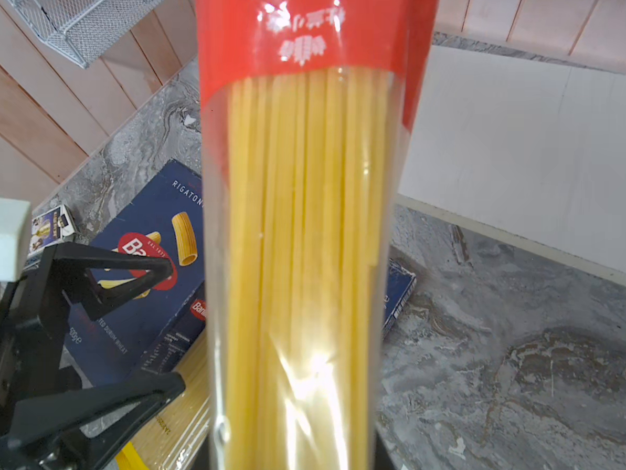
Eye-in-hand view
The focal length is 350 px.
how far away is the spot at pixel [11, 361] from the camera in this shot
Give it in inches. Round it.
7 in

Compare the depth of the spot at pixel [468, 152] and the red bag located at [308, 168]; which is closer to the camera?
The red bag located at [308, 168]

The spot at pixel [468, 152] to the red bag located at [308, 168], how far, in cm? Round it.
32 cm

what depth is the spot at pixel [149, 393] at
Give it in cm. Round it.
19 cm

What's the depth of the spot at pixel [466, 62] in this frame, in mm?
392 mm

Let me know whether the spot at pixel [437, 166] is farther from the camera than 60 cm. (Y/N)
N

